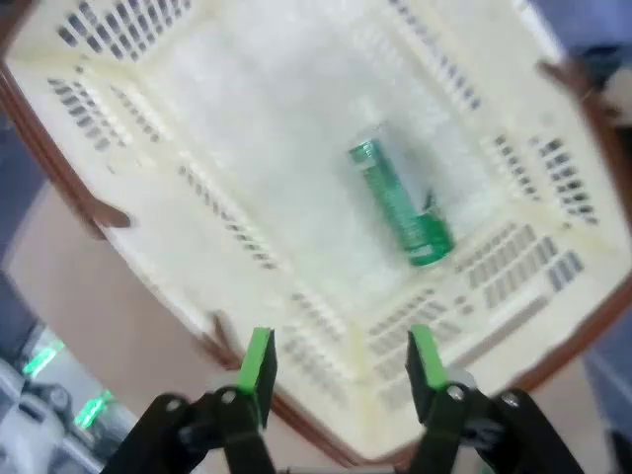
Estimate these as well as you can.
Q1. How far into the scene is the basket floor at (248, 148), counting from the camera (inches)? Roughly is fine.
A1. The basket floor at (248, 148) is at a depth of 13 in.

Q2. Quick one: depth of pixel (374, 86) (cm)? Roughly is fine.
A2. The distance between the lens and pixel (374, 86) is 32 cm.

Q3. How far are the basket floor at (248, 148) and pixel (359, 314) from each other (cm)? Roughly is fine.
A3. Going straight from the basket floor at (248, 148) to pixel (359, 314) covers 21 cm.

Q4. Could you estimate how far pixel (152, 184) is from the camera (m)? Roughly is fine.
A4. The camera is separated from pixel (152, 184) by 0.23 m.

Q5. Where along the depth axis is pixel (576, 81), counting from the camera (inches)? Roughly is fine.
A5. From the viewpoint of this photo, pixel (576, 81) is 5 in away.

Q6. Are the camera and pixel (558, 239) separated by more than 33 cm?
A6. no

